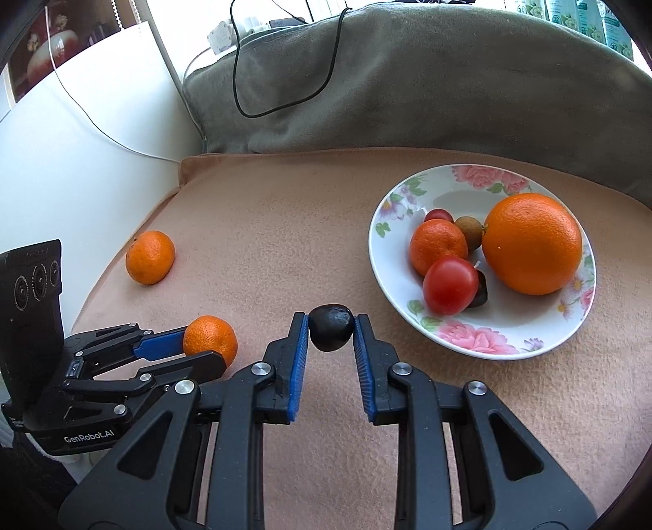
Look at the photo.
<question>Tell which is farther away: pixel (314,275) or pixel (230,179).</question>
<answer>Pixel (230,179)</answer>
<question>Tell which is farther away: pixel (483,162) or pixel (390,379).</question>
<answer>Pixel (483,162)</answer>
<question>Tell which is farther away: pixel (331,356) or pixel (486,168).</question>
<answer>Pixel (486,168)</answer>
<question>How far off is pixel (317,109) from pixel (486,168), in metres?</question>
<answer>About 0.206 meters</answer>
<question>How far into the scene is pixel (317,109), counting from the camera, in metres?</question>
<answer>About 0.272 meters</answer>
